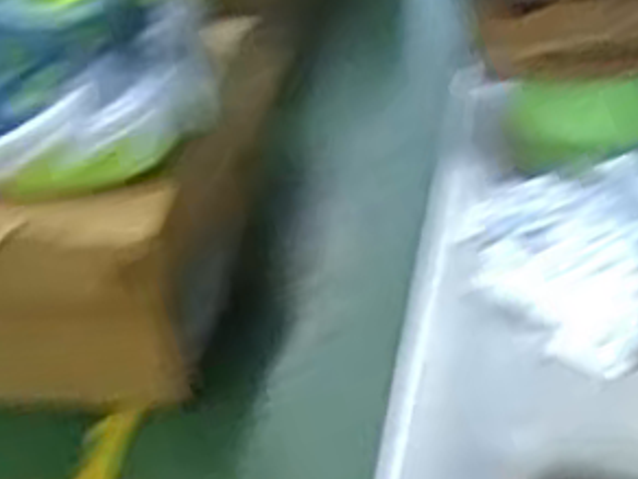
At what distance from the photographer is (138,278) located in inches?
30.19

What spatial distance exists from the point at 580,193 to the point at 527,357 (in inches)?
5.53

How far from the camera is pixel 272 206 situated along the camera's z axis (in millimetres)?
993

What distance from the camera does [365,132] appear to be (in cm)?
108.9

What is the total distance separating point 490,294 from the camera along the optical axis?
0.844m

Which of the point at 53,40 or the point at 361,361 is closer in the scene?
the point at 53,40

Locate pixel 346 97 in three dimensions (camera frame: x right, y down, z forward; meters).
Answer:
(0.021, -0.108, 1.109)

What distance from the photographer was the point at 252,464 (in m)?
0.796

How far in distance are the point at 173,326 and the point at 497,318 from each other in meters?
0.180

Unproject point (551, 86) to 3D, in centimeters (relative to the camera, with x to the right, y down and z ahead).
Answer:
(15.0, -9.9, 93.8)

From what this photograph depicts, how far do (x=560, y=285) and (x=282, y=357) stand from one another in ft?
0.541

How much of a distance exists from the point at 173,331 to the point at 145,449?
0.214 feet

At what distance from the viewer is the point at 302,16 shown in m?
1.119

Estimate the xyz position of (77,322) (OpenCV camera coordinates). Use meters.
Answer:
(-0.131, 0.045, 0.805)

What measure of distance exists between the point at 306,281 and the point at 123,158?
0.178m

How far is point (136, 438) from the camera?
809 mm

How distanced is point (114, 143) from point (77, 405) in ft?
0.570

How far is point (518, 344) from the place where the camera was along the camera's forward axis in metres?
0.803

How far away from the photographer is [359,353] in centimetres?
85.5
